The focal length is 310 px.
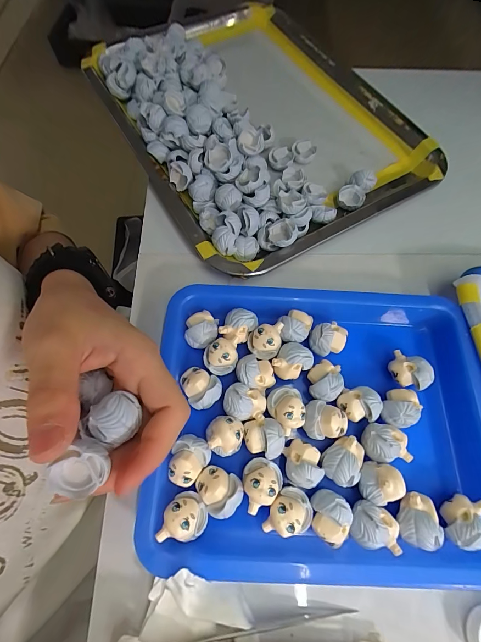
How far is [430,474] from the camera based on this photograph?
0.680 feet

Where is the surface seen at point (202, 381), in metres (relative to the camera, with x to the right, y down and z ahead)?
(-0.025, 0.040, 0.202)

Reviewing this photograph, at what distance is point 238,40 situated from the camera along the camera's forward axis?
40.2cm

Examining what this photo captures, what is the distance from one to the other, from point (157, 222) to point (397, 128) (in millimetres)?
269

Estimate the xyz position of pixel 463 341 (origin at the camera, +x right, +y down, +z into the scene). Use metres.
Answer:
(0.160, 0.014, 0.219)

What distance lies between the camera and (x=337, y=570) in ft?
0.55

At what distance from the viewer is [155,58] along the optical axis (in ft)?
1.00

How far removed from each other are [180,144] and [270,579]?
1.061ft

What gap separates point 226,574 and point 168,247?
22.9cm

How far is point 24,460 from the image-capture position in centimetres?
18.4

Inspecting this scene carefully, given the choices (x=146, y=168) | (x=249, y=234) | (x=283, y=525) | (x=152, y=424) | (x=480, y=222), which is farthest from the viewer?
(x=480, y=222)

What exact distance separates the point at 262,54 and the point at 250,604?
1.710 ft

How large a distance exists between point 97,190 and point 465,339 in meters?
1.81

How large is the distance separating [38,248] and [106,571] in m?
0.26

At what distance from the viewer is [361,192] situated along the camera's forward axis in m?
0.29

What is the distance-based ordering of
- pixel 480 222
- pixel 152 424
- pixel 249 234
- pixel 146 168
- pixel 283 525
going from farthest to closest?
1. pixel 480 222
2. pixel 146 168
3. pixel 249 234
4. pixel 283 525
5. pixel 152 424

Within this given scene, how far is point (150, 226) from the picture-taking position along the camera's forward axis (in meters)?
0.27

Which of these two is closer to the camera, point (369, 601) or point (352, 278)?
point (369, 601)

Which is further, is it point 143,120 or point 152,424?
point 143,120

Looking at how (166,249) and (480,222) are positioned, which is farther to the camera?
(480,222)

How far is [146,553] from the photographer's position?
0.17m

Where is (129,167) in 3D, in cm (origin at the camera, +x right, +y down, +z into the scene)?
(-52.1, -72.3, 143.6)

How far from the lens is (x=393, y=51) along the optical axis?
0.35m
